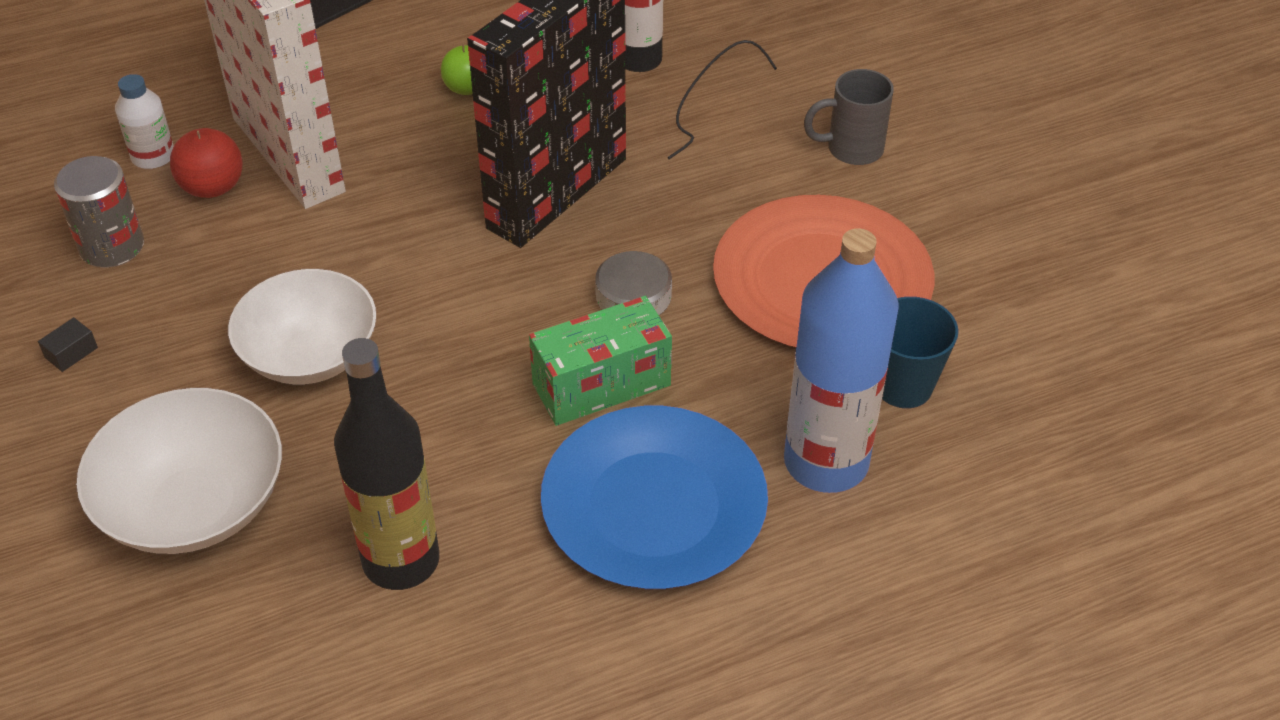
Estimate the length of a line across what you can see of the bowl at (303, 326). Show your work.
Actual size ~ 15.4 cm
Edge pixels: (228, 326), (374, 326)
Size in pixels = 374 - 228 = 146 px
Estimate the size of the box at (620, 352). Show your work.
Actual size ~ 15.4 cm
Edge pixels: (532, 383), (670, 335)
Size in pixels = sqrt((670 - 532)**2 + (383 - 335)**2) = 146 px
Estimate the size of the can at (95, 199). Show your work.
Actual size ~ 12.4 cm
Edge pixels: (81, 158), (117, 265)
Size in pixels = sqrt((117 - 81)**2 + (265 - 158)**2) = 113 px
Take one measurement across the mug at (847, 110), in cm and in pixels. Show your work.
Actual size ~ 10.9 cm
Edge pixels: (840, 160), (854, 70)
Size in pixels = sqrt((854 - 840)**2 + (160 - 70)**2) = 91 px
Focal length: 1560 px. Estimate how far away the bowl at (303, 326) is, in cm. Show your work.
Depth = focal length * actual size / size in pixels = 1560 * 15.4 / 146 = 164.5 cm
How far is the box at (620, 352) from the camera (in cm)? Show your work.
Depth = focal length * actual size / size in pixels = 1560 * 15.4 / 146 = 164.5 cm
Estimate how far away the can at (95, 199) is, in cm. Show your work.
Depth = focal length * actual size / size in pixels = 1560 * 12.4 / 113 = 171.2 cm
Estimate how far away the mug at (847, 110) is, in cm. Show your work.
Depth = focal length * actual size / size in pixels = 1560 * 10.9 / 91 = 186.9 cm
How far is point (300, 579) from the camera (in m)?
1.50
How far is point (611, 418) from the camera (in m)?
1.61
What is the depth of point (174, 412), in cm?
159.0
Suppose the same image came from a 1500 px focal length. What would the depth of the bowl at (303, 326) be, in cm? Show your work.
Depth = focal length * actual size / size in pixels = 1500 * 15.4 / 146 = 158.2 cm
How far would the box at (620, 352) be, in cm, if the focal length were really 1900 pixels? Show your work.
Depth = focal length * actual size / size in pixels = 1900 * 15.4 / 146 = 200.4 cm
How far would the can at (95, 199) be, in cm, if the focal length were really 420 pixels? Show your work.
Depth = focal length * actual size / size in pixels = 420 * 12.4 / 113 = 46.1 cm
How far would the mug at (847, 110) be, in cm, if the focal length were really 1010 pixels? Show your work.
Depth = focal length * actual size / size in pixels = 1010 * 10.9 / 91 = 121.0 cm
